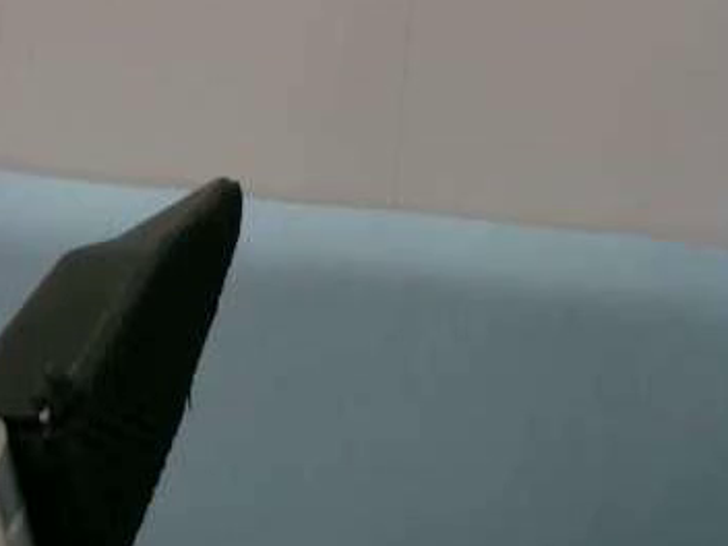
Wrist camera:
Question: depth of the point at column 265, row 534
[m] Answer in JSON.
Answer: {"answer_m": 0.857}

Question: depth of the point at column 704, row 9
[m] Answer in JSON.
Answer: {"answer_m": 0.770}

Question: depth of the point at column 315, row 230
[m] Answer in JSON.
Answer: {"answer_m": 0.786}

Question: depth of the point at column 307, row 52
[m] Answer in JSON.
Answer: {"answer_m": 0.780}

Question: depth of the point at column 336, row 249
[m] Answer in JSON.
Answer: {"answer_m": 0.784}

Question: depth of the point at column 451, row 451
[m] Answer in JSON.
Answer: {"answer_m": 0.832}

